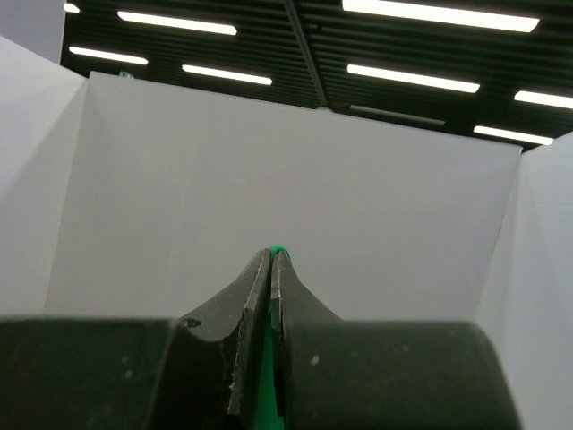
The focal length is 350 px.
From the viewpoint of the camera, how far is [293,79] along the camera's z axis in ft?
12.683

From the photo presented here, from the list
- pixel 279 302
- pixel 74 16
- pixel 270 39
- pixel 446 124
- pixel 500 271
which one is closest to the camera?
pixel 279 302

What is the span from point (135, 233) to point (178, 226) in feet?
0.467

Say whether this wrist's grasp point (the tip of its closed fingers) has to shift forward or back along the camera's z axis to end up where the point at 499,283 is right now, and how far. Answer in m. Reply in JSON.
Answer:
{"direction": "forward", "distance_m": 0.607}

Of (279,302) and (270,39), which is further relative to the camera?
(270,39)

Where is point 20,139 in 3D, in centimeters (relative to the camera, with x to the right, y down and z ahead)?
(-68.7, -20.9, 89.3)

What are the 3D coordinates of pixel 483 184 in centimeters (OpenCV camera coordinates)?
(47.4, -8.5, 84.0)

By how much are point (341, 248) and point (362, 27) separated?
2.331 m

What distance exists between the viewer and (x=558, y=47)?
7.719ft

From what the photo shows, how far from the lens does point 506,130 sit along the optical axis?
386.0cm

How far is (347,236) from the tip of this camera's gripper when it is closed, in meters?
0.782

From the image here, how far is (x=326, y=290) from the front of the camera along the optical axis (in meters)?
0.926

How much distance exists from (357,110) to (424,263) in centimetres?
375.8

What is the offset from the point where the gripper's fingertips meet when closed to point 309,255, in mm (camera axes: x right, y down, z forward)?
(66, 78, 787)

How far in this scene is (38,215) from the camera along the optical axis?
994mm

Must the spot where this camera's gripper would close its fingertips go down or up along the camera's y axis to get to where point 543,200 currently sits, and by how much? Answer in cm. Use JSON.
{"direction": "up", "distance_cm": 5.4}

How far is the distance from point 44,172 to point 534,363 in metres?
1.216

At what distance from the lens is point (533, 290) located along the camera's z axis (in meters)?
0.606

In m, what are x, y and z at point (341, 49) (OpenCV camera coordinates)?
(0.474, -1.476, 3.019)

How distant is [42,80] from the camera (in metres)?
0.915

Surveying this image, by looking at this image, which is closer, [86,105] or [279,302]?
[279,302]

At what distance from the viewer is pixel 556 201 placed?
0.603 metres

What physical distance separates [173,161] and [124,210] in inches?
8.43

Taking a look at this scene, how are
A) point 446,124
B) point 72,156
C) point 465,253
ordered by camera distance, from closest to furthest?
1. point 465,253
2. point 72,156
3. point 446,124

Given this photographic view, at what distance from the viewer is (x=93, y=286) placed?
1073mm

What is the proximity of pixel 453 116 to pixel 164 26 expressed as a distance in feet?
10.306

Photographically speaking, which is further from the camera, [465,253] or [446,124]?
[446,124]
